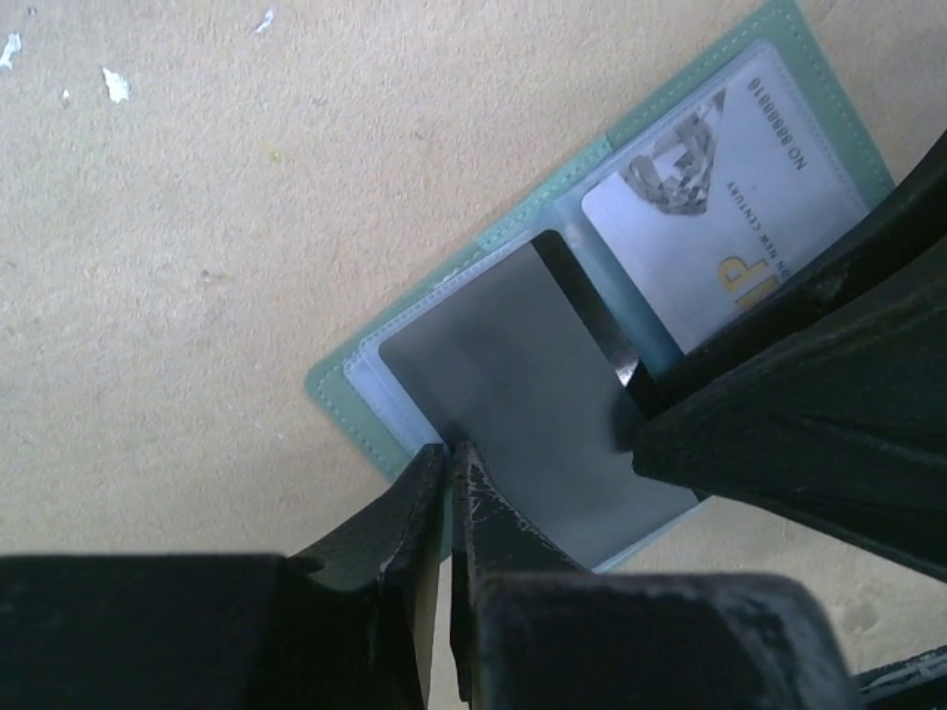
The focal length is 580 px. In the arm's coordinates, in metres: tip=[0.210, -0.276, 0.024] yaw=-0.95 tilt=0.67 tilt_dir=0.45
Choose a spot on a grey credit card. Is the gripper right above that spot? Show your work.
Grey credit card: at (514, 366)
Spot straight below the gripper: (444, 442)
Error right in the image ≈ 0.018 m
Error up in the image ≈ 0.022 m
Image right, in the arm's axes = (cos(yaw), sin(yaw)) = (cos(-0.95), sin(-0.95)) = (0.582, -0.813)
Image up, in the arm's axes = (-sin(yaw), cos(yaw)) = (0.813, 0.582)
Move = error right · image right + error up · image up = 0.018 · (0.582, -0.813) + 0.022 · (0.813, 0.582) = (0.028, -0.002) m
Target = tip + move = (0.210, -0.276) + (0.028, -0.002) = (0.238, -0.278) m
Distance to move = √(0.028² + (-0.002)²) = 0.028 m
Lined up (within 0.02 m)? 0.028 ≥ 0.02, so no
